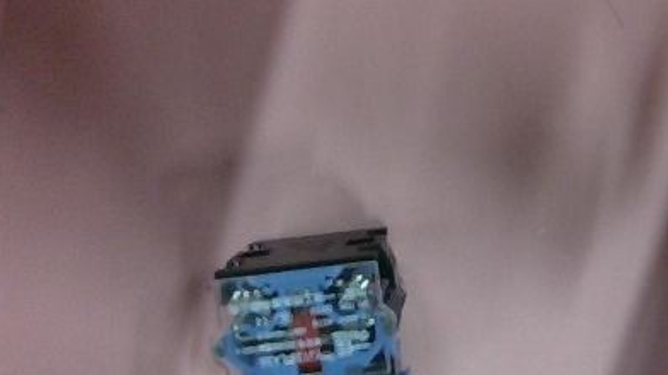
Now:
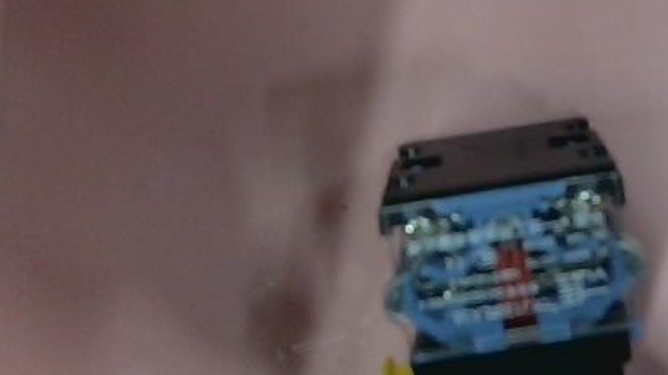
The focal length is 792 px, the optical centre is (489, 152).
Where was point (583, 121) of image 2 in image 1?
[383, 230]
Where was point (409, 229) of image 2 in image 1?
[234, 297]
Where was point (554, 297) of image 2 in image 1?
[332, 349]
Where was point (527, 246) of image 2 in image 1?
[313, 311]
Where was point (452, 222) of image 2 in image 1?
[262, 292]
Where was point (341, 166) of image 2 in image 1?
[208, 255]
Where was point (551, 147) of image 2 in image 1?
[346, 244]
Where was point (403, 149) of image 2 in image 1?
[251, 245]
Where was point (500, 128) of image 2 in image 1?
[326, 233]
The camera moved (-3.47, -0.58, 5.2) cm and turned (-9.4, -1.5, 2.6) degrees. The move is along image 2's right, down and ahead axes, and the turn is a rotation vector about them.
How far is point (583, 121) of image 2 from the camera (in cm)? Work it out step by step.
Same point in image 1: (383, 230)
Lens distortion: small
Without the rotation = (383, 230) rotated by (9.4, 1.5, -2.6) degrees = (405, 104)
Disparity in x = 405 - 583 = -178 px
Pixels from centre = 405 - 489 = -84 px
Depth = (focal length * move right - pixels from centre * move ahead) / disparity = (792 * (-3.47) - (-84) * 5.2) / (-178) = (-2748.24 - (-436.8)) / (-178) = -2311.44 / (-178) = 13.0 cm
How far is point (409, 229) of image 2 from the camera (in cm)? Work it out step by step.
Same point in image 1: (234, 297)
Lens distortion: small
Without the rotation = (234, 297) rotated by (9.4, 1.5, -2.6) degrees = (265, 176)
Disparity in x = 265 - 409 = -144 px
Pixels from centre = 265 - 489 = -224 px
Depth = (focal length * move right - pixels from centre * move ahead) / disparity = (792 * (-3.47) - (-224) * 5.2) / (-144) = (-2748.24 - (-1164.8)) / (-144) = -1583.44 / (-144) = 11.0 cm
